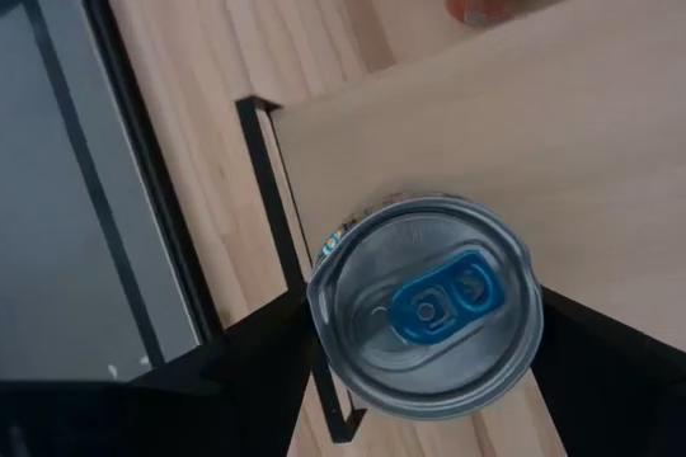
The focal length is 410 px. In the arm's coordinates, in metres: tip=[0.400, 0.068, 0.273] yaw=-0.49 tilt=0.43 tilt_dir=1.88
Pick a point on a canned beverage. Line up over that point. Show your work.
Canned beverage: at (423, 292)
Spot straight below the gripper: (423, 303)
Error right in the picture ≈ 0.005 m
Error up in the picture ≈ 0.007 m
Picture right, in the arm's axes = (cos(yaw), sin(yaw)) = (cos(-0.49), sin(-0.49)) = (0.882, -0.471)
Picture up, in the arm's axes = (-sin(yaw), cos(yaw)) = (0.471, 0.882)
Move = error right × picture right + error up × picture up = 0.005 × (0.882, -0.471) + 0.007 × (0.471, 0.882) = (0.008, 0.004) m
New position = tip + move = (0.400, 0.068) + (0.008, 0.004) = (0.408, 0.072) m
Length of the move = √(0.008² + 0.004²) = 0.009 m
Lined up before the move (within 0.02 m)? 0.009 < 0.02, so yes
